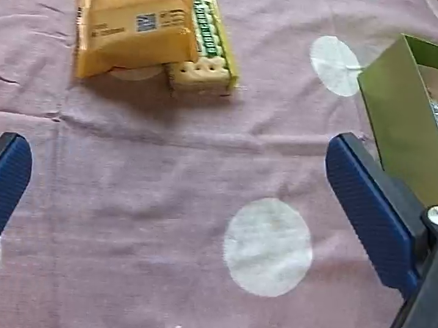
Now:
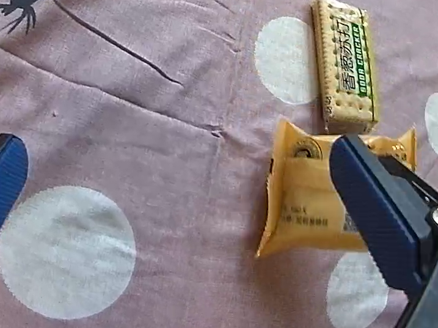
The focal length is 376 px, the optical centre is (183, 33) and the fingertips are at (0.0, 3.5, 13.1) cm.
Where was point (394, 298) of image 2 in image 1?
[323, 251]
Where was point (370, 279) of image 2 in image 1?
[282, 236]
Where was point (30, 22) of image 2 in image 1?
out of view
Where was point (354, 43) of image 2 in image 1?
[195, 10]
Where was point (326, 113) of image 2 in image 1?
[171, 81]
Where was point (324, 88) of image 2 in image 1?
[166, 58]
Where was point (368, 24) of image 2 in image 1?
out of view
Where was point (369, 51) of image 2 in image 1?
[216, 13]
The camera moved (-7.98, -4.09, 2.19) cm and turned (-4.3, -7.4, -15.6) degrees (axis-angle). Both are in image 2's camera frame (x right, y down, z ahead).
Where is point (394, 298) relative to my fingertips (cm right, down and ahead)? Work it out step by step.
Same point in image 1: (323, 251)
Lens distortion: too large to triangulate
Estimated depth ≈ 20.4 cm
Right of the camera ≈ 16.6 cm
Down from the camera ≈ 20.9 cm
Offset = (right, down, depth) - fingertips = (16.6, 20.9, 20.4) - (0.0, 3.5, 13.1) = (16.6, 17.4, 7.3) cm
Between the fingers? no
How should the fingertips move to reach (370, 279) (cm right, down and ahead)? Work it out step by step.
Same point in image 1: (282, 236)
Lens distortion: too large to triangulate
Estimated depth ≈ 20.6 cm
Right of the camera ≈ 13.7 cm
Down from the camera ≈ 18.1 cm
Offset = (right, down, depth) - fingertips = (13.7, 18.1, 20.6) - (0.0, 3.5, 13.1) = (13.7, 14.6, 7.5) cm
Between the fingers? no
